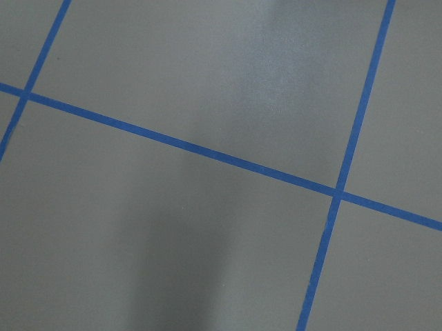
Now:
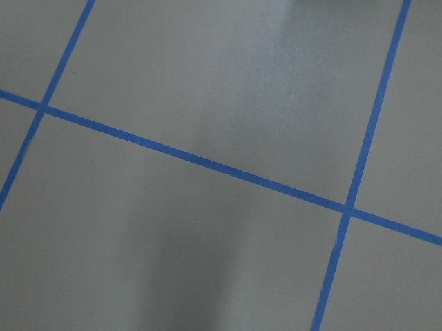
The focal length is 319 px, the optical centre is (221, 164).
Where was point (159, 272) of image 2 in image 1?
[148, 259]
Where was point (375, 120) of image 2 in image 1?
[365, 103]
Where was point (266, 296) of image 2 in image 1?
[257, 281]
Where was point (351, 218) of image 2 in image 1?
[342, 201]
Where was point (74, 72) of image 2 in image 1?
[58, 58]
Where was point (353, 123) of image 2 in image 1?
[343, 106]
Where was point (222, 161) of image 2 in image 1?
[211, 146]
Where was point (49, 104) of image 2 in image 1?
[32, 91]
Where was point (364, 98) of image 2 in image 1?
[354, 81]
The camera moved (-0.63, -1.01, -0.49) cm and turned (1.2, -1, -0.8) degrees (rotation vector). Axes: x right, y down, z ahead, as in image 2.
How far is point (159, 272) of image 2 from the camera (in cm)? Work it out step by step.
In image 1: (148, 259)
Lens distortion: small
Corrected for the turn = (148, 259) rotated by (-1.2, 1, 0.8) degrees = (152, 265)
Shift in x = 152 - 159 = -7 px, too small to triangulate
Depth by eye ≈ 37.7 cm
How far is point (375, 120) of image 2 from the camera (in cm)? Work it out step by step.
In image 1: (365, 103)
Lens distortion: small
Corrected for the turn = (365, 103) rotated by (-1.2, 1, 0.8) degrees = (372, 111)
Shift in y = 111 - 120 = -9 px, too small to triangulate
Depth by eye ≈ 40.3 cm
